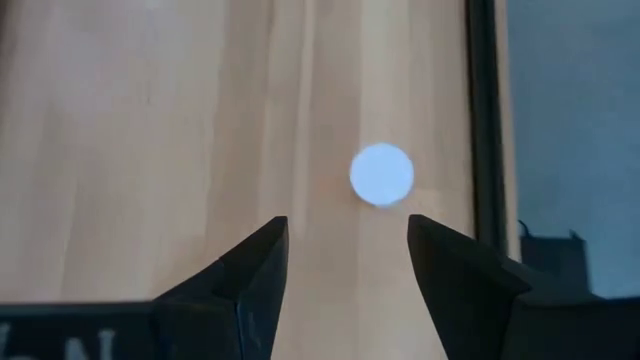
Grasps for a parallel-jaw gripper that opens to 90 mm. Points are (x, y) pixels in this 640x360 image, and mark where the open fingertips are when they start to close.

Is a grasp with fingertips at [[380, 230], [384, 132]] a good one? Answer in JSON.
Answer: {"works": true}

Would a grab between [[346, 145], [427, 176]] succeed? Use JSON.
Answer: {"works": true}

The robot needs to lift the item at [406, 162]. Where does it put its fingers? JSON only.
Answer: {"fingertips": [[342, 159], [414, 201]]}

